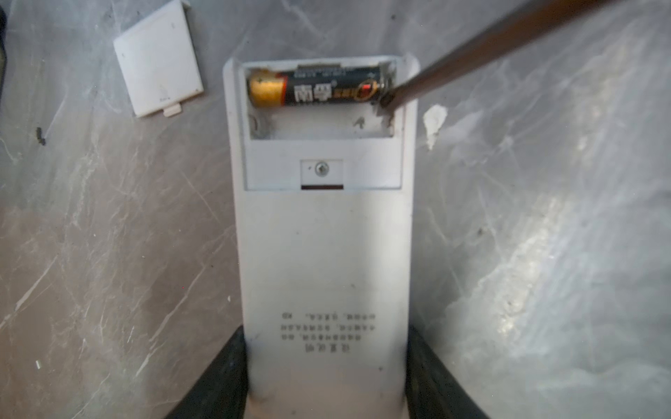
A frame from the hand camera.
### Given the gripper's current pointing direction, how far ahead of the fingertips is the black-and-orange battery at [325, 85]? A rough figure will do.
0.02 m

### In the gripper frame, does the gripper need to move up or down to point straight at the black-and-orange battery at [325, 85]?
up

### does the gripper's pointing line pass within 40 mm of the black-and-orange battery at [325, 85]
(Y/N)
N

